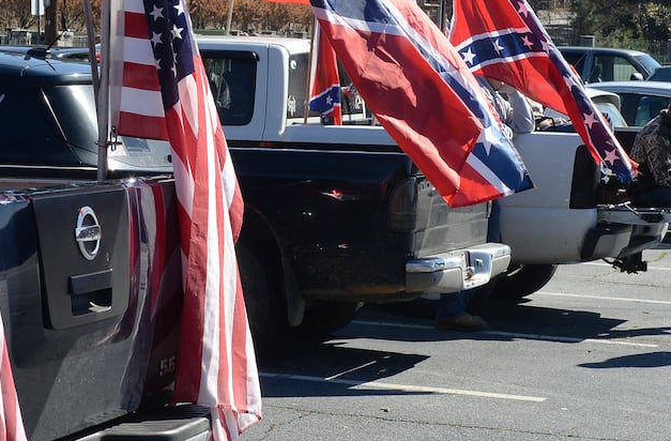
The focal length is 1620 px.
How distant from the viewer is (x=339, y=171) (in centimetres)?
885

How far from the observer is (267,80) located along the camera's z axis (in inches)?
395

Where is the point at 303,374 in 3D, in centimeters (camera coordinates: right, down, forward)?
(-18, 86, 922)

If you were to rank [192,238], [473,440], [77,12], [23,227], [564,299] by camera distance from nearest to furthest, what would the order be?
[23,227] → [192,238] → [473,440] → [564,299] → [77,12]

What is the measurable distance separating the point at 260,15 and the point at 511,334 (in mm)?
48665

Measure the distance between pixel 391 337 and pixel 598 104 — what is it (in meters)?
4.08

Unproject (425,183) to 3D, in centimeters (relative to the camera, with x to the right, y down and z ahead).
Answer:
(48, -20, 882)

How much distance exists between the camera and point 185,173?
189 inches

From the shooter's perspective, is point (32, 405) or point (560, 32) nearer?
point (32, 405)

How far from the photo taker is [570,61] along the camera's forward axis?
2258cm

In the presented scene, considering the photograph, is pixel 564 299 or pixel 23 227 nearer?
pixel 23 227

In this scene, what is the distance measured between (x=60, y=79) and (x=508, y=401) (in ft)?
9.42

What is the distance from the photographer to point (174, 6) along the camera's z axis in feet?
17.1

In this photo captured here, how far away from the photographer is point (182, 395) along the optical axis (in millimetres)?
4744

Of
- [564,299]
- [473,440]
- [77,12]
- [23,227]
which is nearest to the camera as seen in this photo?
[23,227]

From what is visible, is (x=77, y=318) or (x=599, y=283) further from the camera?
(x=599, y=283)

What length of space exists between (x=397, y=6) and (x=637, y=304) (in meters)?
7.15

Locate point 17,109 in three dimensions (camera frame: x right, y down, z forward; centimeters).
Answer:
(-157, -54, 792)

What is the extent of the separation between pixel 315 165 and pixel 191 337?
425 centimetres

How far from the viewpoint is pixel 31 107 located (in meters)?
7.92

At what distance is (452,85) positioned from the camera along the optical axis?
19.1 feet

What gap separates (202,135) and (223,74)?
5.22 meters

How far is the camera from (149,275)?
458cm
